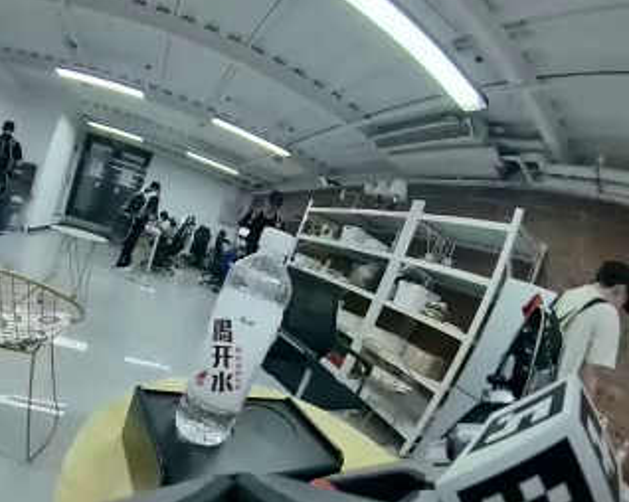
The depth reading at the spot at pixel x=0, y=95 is 3.2 m.
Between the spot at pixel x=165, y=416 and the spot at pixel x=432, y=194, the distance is 3.9 m.
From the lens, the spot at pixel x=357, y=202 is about 3.9 m away.
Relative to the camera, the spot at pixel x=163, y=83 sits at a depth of 3.9 m.
